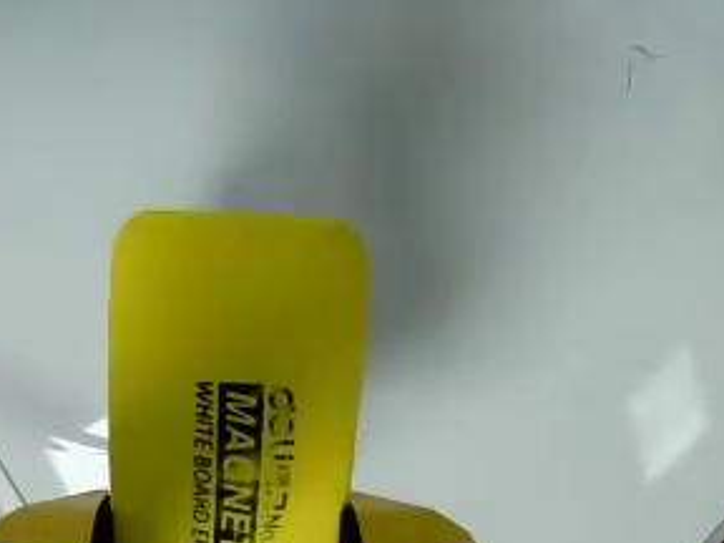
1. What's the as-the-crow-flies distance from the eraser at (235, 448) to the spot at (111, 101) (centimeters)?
about 14.5 cm
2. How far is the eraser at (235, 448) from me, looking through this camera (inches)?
about 3.5 in
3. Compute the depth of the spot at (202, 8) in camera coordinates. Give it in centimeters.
about 18.3 cm
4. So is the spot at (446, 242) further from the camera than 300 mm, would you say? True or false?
false
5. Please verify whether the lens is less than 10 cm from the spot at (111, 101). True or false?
false
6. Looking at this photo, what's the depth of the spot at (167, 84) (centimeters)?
about 17.8 cm
